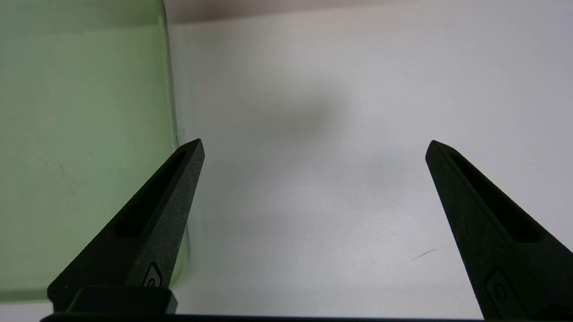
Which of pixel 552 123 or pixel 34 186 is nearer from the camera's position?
pixel 552 123

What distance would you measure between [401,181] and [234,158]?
5.51 inches

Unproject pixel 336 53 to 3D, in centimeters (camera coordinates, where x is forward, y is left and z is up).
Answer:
(23.6, -3.9, 8.9)

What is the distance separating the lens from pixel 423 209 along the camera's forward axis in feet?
0.787

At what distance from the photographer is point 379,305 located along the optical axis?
24.6 cm

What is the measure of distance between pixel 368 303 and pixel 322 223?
80 millimetres

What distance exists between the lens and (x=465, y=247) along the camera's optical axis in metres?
0.089

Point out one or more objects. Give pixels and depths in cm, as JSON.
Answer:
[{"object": "counter", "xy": [335, 157], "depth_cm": 24.1}]

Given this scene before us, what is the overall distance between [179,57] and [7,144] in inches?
6.69

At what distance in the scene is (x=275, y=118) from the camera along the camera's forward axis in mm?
241

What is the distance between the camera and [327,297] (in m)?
0.248

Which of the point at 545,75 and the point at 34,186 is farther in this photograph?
the point at 34,186

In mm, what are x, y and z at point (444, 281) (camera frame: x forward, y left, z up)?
(243, -131, -100)

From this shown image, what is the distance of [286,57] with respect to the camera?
238 millimetres

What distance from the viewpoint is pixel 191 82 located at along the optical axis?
0.242 m

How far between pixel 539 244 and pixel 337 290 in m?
0.199

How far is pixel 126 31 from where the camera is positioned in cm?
24.0
